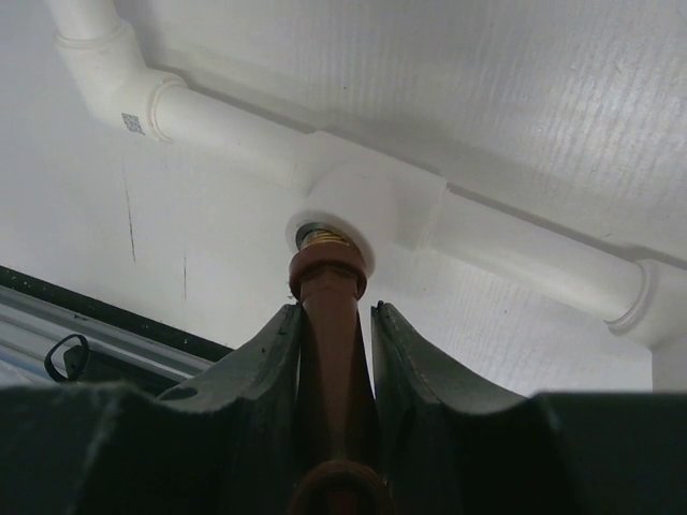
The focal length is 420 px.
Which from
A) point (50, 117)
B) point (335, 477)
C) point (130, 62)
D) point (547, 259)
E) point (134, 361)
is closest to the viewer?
point (335, 477)

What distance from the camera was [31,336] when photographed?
1.124 ft

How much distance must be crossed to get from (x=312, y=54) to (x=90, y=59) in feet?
0.32

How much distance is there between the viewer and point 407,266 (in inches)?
8.45

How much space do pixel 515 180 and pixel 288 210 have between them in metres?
0.11

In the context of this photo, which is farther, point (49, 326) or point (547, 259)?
point (49, 326)

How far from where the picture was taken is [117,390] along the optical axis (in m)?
0.03

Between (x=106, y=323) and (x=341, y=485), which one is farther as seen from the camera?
(x=106, y=323)

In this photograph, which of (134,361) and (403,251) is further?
(134,361)

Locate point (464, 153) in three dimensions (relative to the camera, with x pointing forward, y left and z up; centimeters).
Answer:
(18.5, -5.3, 4.8)

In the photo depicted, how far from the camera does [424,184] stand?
170 millimetres

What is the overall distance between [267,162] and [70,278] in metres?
0.22

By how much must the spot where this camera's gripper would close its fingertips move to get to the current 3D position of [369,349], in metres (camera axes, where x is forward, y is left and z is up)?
(0.092, -0.016, -0.032)

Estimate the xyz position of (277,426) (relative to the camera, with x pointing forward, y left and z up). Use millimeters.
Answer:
(76, 12, -30)

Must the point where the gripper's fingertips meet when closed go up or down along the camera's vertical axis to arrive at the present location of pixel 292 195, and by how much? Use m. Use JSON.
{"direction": "up", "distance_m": 0.053}

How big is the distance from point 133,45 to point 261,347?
167 mm

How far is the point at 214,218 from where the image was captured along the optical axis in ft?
0.80

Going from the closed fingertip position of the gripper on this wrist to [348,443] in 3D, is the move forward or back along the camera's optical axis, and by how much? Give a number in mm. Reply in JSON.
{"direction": "back", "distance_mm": 59}

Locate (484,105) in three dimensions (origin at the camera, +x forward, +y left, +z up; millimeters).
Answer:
(174, -59, 66)

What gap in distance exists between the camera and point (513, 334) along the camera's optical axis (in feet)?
0.69

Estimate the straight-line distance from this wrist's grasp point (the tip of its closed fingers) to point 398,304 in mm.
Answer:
81

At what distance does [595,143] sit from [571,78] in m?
0.03

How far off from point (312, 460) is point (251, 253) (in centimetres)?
17.0

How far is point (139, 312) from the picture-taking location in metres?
0.30

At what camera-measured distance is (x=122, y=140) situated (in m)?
0.24

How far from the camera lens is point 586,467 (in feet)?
0.10

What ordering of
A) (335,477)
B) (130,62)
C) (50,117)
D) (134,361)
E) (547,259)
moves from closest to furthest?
1. (335,477)
2. (547,259)
3. (130,62)
4. (50,117)
5. (134,361)
